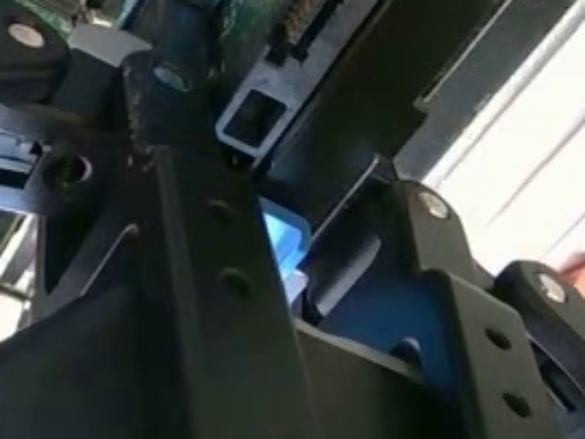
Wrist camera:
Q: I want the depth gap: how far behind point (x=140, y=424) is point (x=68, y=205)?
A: In this image, point (x=68, y=205) is behind point (x=140, y=424) by roughly 3.4 cm.
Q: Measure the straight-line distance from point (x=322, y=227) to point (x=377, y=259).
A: The segment joining point (x=322, y=227) and point (x=377, y=259) has a length of 1.5 cm.
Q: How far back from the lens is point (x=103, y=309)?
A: From the look of it, point (x=103, y=309) is 8.4 cm from the camera.
